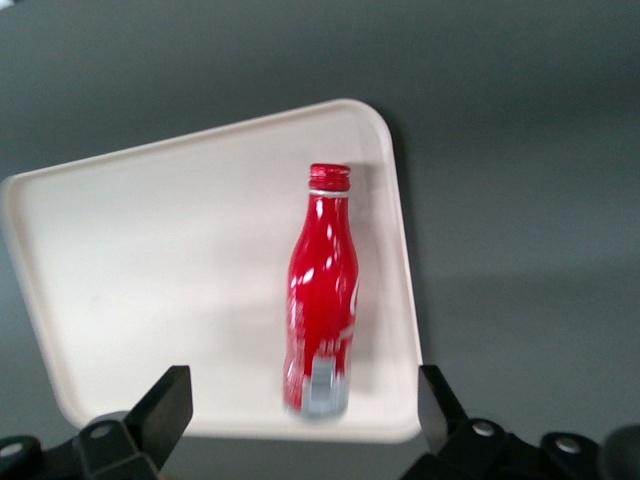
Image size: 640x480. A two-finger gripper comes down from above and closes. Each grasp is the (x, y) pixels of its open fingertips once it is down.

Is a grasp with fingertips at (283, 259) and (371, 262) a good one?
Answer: Yes

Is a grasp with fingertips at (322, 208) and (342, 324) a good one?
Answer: No

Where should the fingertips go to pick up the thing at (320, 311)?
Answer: [[281, 284], [373, 297]]

